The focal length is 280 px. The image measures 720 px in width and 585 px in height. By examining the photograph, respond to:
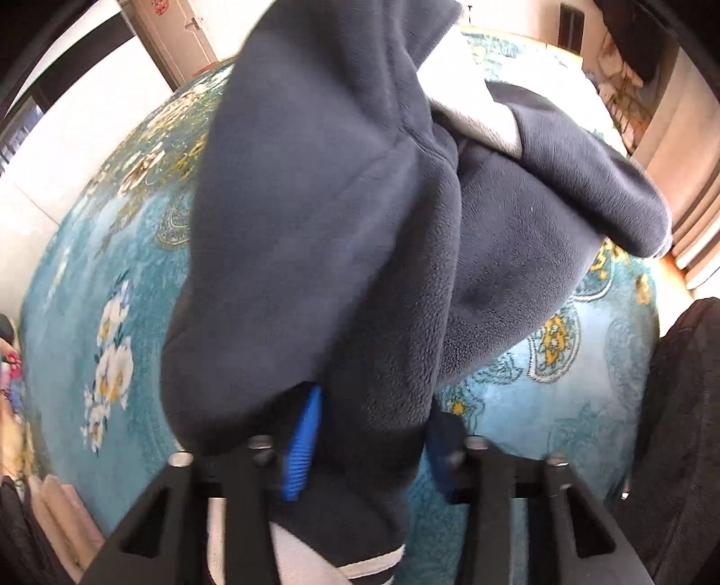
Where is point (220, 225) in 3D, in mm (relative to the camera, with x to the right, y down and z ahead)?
(-58, -36, 98)

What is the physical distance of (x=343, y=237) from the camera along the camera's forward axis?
11.6cm

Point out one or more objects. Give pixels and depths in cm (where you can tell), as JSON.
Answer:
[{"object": "teal floral bed cover", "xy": [113, 279]}, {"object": "dark navy fleece garment", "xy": [342, 216], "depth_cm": 11.7}]

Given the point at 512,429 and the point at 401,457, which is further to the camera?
the point at 512,429

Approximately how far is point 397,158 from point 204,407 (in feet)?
0.455

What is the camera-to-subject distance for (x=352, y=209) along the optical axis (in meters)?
0.117

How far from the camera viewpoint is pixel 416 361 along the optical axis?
0.319 ft

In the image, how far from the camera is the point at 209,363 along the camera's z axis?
0.316 feet

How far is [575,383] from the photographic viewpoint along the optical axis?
147 mm

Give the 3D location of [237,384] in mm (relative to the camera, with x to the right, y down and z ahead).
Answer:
(-50, 28, 100)

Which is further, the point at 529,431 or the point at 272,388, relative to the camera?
the point at 529,431

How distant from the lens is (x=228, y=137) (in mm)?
95

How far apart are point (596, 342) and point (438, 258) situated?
0.515 ft

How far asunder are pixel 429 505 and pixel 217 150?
0.746 feet

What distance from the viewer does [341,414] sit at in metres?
0.105

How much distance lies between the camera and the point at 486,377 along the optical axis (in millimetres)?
165

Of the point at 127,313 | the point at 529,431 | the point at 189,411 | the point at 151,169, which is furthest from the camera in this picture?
the point at 151,169

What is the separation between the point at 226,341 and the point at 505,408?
16.3cm
